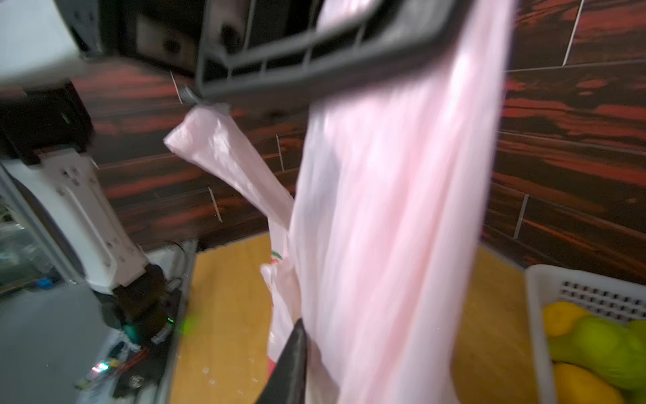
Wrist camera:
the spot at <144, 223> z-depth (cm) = 65
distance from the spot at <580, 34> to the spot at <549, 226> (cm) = 31
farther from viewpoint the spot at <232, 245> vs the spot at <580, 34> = spot at <232, 245>
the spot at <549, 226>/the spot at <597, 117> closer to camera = spot at <597, 117>
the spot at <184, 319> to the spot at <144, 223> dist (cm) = 34
